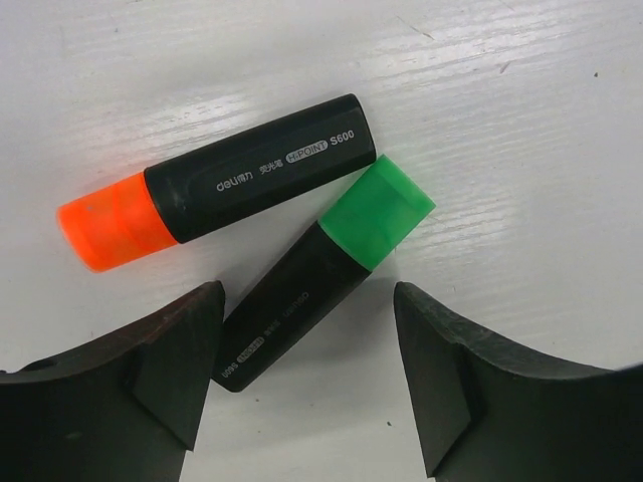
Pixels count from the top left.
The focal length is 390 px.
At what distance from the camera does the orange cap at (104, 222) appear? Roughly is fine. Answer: ~13 cm
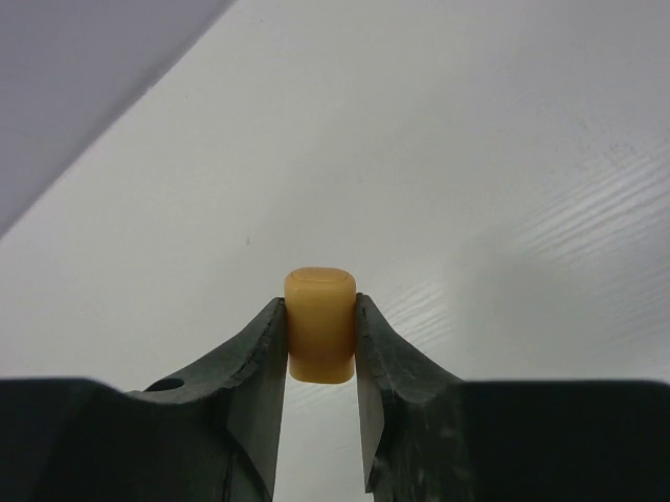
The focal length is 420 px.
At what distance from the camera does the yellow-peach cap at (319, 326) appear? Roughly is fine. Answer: ~13 cm
